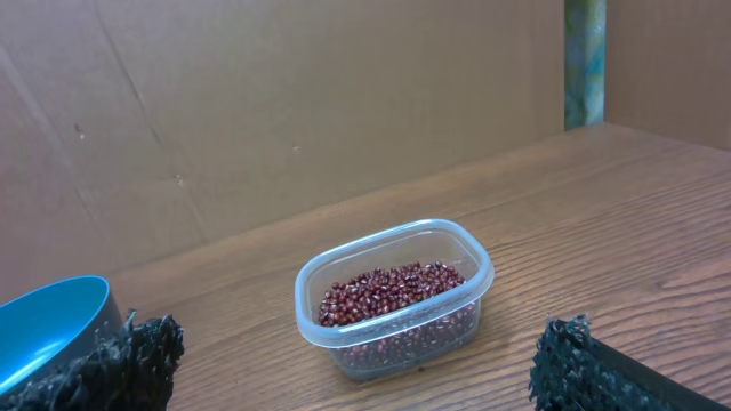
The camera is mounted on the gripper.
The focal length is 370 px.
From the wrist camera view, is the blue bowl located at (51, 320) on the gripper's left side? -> Yes.
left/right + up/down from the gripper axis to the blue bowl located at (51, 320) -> Left 31.9 centimeters, then down 19.3 centimeters.
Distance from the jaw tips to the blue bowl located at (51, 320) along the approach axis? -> 21.8 centimeters.
